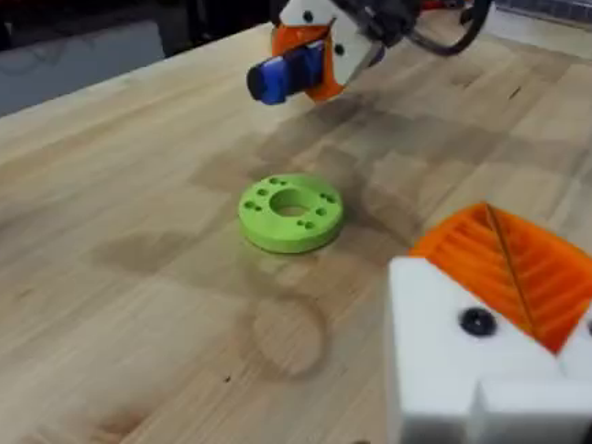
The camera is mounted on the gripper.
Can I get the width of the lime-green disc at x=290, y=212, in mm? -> Close to 85 millimetres.
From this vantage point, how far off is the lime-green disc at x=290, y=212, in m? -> Somewhere near 0.438 metres.
